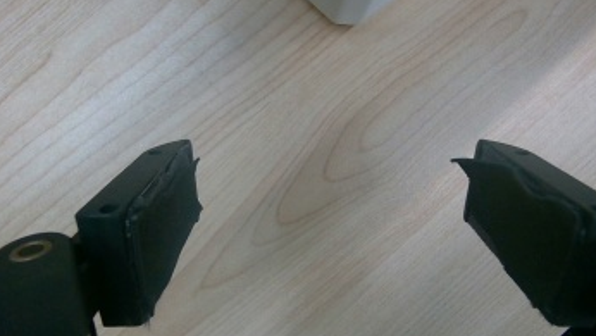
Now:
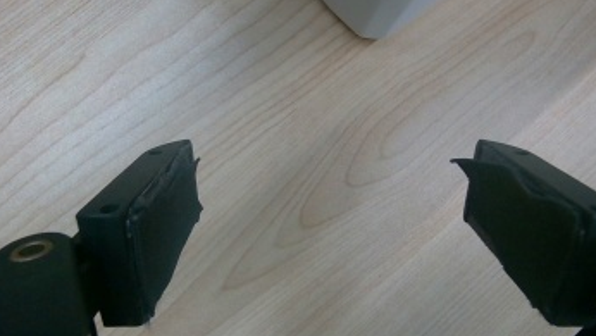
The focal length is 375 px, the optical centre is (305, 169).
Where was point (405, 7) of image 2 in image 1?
out of view
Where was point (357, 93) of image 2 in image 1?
[334, 83]
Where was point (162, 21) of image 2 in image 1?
[129, 15]
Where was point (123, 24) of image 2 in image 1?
[89, 20]
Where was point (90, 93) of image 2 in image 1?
[59, 93]
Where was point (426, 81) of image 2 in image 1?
[407, 68]
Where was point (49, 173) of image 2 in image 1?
[22, 175]
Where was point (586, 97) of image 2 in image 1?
[583, 79]
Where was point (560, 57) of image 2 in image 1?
[555, 37]
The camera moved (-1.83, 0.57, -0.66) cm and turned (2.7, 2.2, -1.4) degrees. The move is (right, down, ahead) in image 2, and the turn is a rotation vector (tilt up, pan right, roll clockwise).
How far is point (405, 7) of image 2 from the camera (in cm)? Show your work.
In image 1: out of view, so can't triangulate
Depth by eye ≈ 15.1 cm
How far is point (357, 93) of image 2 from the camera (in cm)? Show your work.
In image 1: (334, 83)
Lens distortion: small
Corrected for the turn = (334, 83) rotated by (-2.7, -2.2, 1.4) degrees = (321, 102)
Shift in x = 321 - 357 = -36 px
Pixels from centre = 321 - 305 = 16 px
Depth = (focal length * move right - pixels from centre * move ahead) / shift = (375 * (-1.83) - 16 * (-0.66)) / (-36) = (-686.25 - (-10.56)) / (-36) = -675.69 / (-36) = 18.8 cm
